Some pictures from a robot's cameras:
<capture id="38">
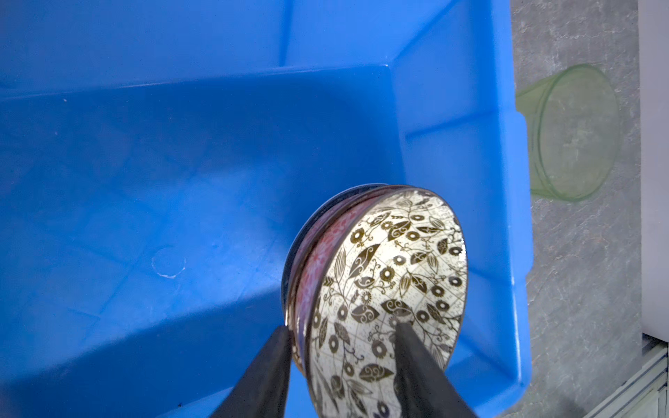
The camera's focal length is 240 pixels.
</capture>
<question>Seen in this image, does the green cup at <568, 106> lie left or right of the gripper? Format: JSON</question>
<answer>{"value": "right"}</answer>
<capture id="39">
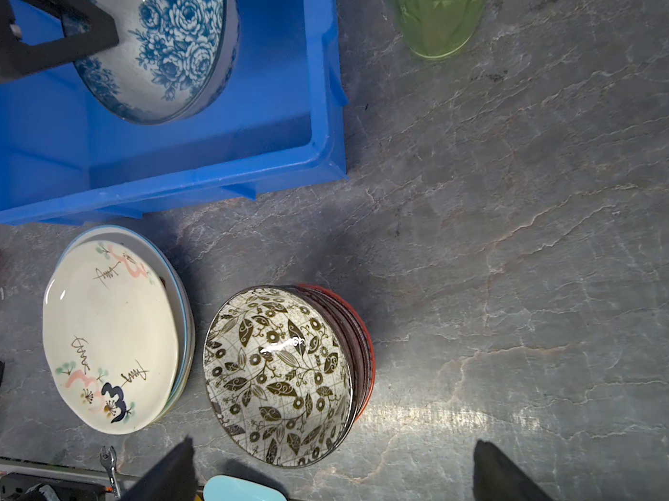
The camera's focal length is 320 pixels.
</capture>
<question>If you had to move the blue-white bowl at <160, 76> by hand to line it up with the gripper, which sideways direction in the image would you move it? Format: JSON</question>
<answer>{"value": "right"}</answer>
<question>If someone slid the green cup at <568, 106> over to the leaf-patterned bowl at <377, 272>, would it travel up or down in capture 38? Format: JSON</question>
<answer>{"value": "down"}</answer>
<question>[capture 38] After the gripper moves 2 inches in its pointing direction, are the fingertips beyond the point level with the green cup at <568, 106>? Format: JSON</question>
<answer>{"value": false}</answer>
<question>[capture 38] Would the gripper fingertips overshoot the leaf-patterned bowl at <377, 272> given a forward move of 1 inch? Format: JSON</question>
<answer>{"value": false}</answer>
